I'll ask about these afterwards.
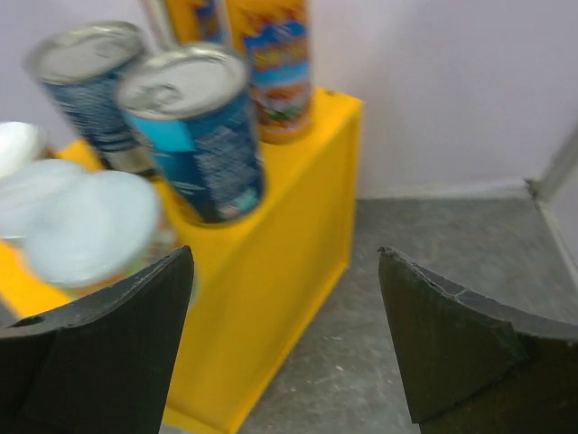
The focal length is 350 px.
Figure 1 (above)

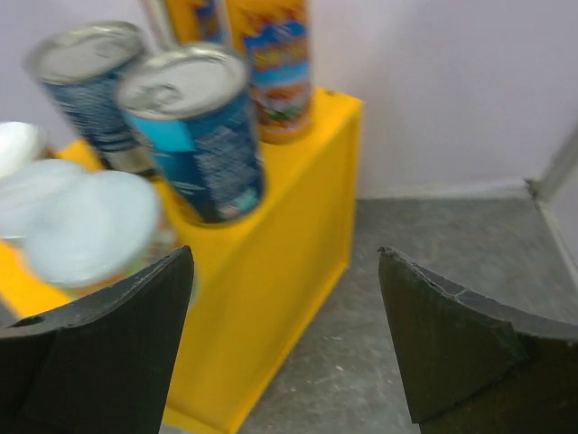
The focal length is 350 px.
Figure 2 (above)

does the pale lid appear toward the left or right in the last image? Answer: left
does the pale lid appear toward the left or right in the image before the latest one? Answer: left
